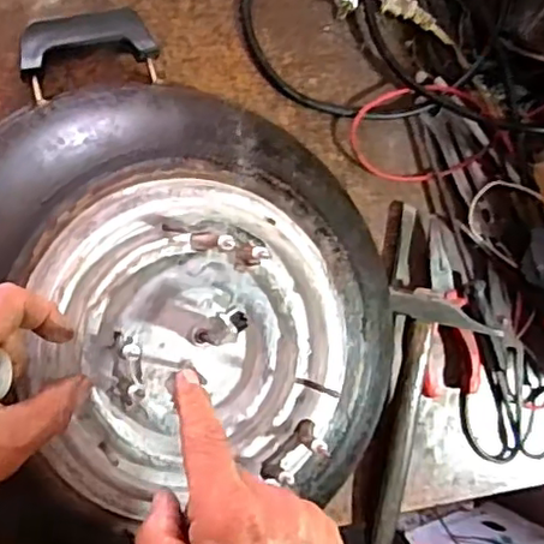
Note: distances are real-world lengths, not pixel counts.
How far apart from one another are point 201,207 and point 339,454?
0.181m

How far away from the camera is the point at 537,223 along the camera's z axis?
0.617 metres

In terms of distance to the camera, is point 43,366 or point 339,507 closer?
point 43,366

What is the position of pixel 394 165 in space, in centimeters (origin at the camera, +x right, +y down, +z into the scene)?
(10.1, -9.2, 61.2)

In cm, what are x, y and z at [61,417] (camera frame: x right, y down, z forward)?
(-10.6, 7.3, 34.5)

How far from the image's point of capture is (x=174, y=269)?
392 mm

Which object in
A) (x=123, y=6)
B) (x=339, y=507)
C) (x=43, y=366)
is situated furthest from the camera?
(x=339, y=507)

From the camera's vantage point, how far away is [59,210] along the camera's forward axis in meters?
0.386

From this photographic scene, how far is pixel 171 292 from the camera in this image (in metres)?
0.389

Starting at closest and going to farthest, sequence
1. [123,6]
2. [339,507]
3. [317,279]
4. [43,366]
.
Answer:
[43,366], [317,279], [123,6], [339,507]

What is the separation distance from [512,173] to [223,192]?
314mm

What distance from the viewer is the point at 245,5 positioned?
0.555 m

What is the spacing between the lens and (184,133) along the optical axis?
0.421 m

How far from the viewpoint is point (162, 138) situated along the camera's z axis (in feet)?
1.365

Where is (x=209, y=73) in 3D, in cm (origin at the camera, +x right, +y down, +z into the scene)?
(-5.1, -15.8, 55.0)

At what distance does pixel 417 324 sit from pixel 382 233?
3.11 inches

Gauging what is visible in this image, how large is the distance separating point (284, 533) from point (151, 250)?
0.163 m

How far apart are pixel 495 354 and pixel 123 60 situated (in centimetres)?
38.6

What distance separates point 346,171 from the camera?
592 mm

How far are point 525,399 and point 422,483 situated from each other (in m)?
0.118

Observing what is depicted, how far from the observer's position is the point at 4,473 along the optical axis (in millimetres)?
323

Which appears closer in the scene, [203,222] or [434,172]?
[203,222]

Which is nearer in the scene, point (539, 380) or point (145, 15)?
point (145, 15)
